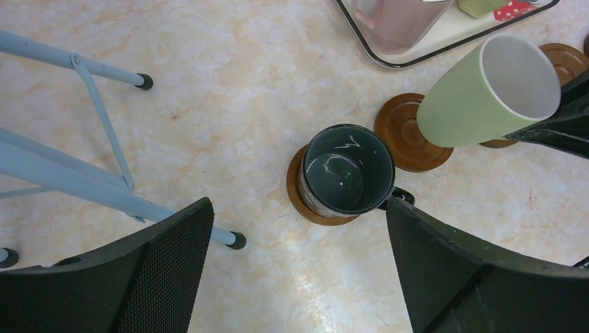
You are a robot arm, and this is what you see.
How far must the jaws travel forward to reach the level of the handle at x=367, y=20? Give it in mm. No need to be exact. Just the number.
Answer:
313
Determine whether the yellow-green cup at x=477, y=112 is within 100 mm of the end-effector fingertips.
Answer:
no
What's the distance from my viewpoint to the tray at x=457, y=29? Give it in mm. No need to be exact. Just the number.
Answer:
453
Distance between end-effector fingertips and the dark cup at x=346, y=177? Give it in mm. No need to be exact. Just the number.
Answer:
232
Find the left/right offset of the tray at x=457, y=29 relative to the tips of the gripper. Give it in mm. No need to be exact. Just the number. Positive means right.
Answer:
+240
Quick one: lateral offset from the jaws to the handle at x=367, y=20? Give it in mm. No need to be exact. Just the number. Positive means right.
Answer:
+87
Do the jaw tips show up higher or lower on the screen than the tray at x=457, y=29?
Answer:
lower
